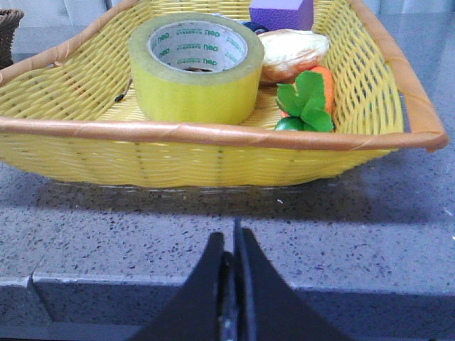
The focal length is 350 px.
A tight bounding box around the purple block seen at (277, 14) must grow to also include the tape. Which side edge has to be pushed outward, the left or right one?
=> left
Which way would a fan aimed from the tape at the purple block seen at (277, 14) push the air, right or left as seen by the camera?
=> right
